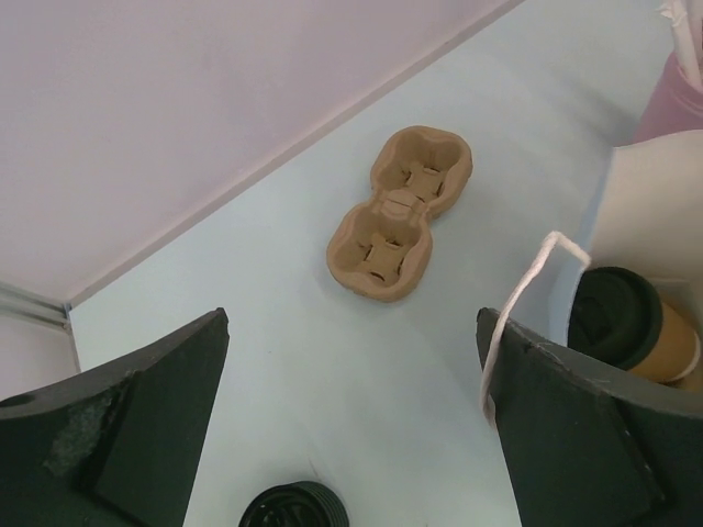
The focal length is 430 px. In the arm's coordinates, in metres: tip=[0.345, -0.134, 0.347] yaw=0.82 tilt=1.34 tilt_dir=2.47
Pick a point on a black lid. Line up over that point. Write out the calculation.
Black lid: at (303, 504)
Spot straight below the gripper: (450, 419)
Error right in the picture ≈ -0.129 m
Error up in the picture ≈ -0.075 m
Picture right, in the arm's axes = (cos(yaw), sin(yaw)) = (cos(0.82), sin(0.82)) = (0.682, 0.731)
Picture up, in the arm's axes = (-sin(yaw), cos(yaw)) = (-0.731, 0.682)
Move = error right · picture right + error up · picture up = -0.129 · (0.682, 0.731) + (-0.075) · (-0.731, 0.682) = (-0.033, -0.145) m
New position = tip + move = (0.345, -0.134) + (-0.033, -0.145) = (0.312, -0.279) m
Distance to move = √((-0.033)² + (-0.145)²) = 0.149 m
Already lined up (within 0.02 m)? 0.149 ≥ 0.02, so no
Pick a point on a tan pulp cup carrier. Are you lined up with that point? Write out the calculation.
Tan pulp cup carrier: at (379, 249)
Spot straight below the gripper: (450, 419)
Error right in the picture ≈ -0.061 m
Error up in the picture ≈ 0.189 m
Picture right, in the arm's axes = (cos(yaw), sin(yaw)) = (cos(0.82), sin(0.82)) = (0.682, 0.731)
Picture up, in the arm's axes = (-sin(yaw), cos(yaw)) = (-0.731, 0.682)
Move = error right · picture right + error up · picture up = -0.061 · (0.682, 0.731) + 0.189 · (-0.731, 0.682) = (-0.180, 0.084) m
New position = tip + move = (0.345, -0.134) + (-0.180, 0.084) = (0.165, -0.050) m
Distance to move = √((-0.180)² + 0.084²) = 0.199 m
Lined up (within 0.02 m)? 0.199 ≥ 0.02, so no
